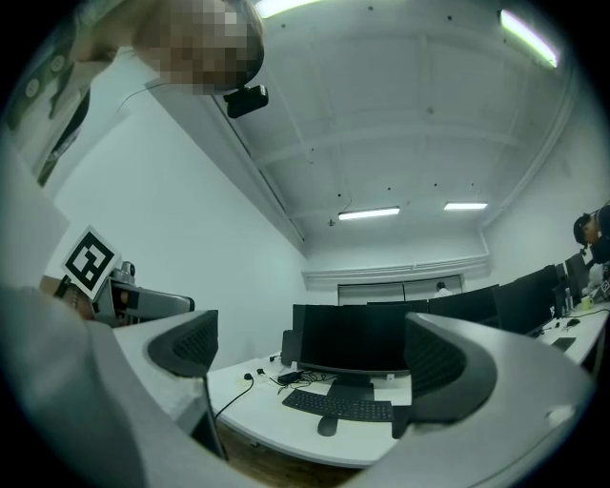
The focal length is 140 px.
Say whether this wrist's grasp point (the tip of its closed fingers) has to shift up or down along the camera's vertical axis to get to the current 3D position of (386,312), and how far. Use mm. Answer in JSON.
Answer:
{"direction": "down", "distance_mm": 264}

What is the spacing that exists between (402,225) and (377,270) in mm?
1509

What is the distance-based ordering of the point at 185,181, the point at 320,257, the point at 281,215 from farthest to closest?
the point at 320,257, the point at 281,215, the point at 185,181

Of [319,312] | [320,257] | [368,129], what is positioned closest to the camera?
[319,312]

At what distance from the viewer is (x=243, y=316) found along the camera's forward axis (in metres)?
1.586

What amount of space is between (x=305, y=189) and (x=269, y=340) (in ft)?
9.580

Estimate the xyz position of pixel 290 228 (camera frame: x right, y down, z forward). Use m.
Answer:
(-0.391, -0.423, 3.675)

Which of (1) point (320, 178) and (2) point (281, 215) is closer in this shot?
(1) point (320, 178)

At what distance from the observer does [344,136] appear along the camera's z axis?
1.776 m

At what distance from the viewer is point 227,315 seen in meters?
1.367

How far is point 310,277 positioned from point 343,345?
10.895 ft

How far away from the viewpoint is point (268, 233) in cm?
237.3

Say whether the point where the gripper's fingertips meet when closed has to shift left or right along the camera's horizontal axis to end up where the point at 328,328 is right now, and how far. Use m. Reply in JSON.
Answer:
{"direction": "right", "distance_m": 0.120}

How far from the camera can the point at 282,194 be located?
319.0 cm

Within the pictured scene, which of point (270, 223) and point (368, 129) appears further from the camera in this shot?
point (270, 223)

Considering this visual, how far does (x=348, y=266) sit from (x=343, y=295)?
86.0 centimetres

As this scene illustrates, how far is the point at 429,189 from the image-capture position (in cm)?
243.1

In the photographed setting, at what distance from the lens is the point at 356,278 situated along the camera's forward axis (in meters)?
3.441

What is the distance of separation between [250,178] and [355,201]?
2251 millimetres

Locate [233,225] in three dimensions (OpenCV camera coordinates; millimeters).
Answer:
(-868, -232, 1618)

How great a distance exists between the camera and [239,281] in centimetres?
162.6

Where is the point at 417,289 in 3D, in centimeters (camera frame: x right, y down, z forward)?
(294.3, 116.7, 313.1)

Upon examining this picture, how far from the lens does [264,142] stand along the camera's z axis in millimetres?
2113

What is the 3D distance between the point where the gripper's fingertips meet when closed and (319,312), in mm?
674

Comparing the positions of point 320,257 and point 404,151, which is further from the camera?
point 320,257

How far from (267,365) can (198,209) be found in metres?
1.424

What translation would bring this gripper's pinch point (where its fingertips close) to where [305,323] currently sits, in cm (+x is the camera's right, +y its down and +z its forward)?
(0.7, 36.0, 59.5)
